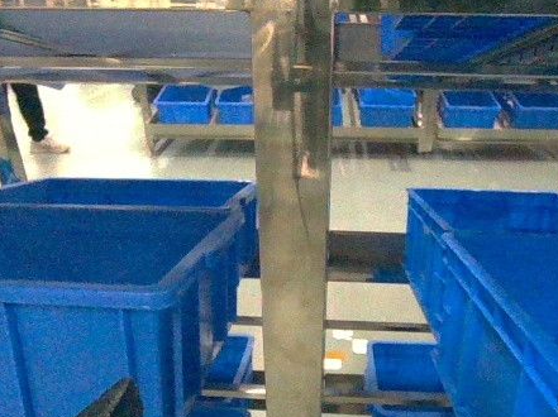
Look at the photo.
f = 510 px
remaining TCP advance to the blue tray at <46, 305> (mm):
277
the blue tray at <46, 305> left-right offset from the jaws (mm):
left: 226
